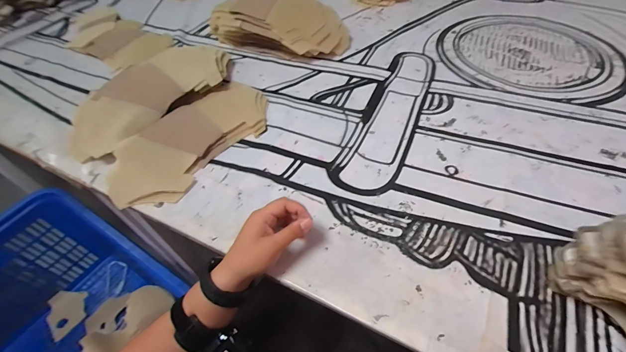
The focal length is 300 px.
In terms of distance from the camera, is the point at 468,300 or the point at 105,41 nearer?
the point at 468,300

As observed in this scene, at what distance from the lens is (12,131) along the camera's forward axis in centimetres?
69.2

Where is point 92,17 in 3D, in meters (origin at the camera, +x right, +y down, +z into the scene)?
(-0.758, -0.546, 1.032)

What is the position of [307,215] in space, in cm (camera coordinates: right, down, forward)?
(-0.7, 4.9, 37.5)

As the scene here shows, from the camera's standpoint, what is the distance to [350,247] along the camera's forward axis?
0.412 metres

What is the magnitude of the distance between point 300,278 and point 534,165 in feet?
1.331

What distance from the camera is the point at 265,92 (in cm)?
66.5

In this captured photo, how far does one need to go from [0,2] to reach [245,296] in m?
1.482

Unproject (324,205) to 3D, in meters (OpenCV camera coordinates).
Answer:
(0.018, 0.045, 0.460)

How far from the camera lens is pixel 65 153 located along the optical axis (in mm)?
582

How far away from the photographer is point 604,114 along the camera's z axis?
551mm

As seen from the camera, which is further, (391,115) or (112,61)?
(112,61)

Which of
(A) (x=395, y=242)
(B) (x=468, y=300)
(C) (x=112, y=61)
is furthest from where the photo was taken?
(C) (x=112, y=61)

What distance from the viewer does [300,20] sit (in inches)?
27.82

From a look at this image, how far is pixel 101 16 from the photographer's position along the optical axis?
3.352ft

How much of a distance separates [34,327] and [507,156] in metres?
1.700

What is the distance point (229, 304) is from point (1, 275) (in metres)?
1.286

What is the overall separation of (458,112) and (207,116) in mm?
492

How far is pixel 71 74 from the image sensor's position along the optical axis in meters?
0.826

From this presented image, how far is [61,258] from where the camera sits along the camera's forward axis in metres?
1.212

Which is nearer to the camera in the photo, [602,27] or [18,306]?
[602,27]

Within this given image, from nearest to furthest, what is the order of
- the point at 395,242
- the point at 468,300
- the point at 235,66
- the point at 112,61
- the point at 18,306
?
the point at 468,300
the point at 395,242
the point at 235,66
the point at 112,61
the point at 18,306

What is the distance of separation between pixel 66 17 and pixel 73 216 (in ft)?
2.466
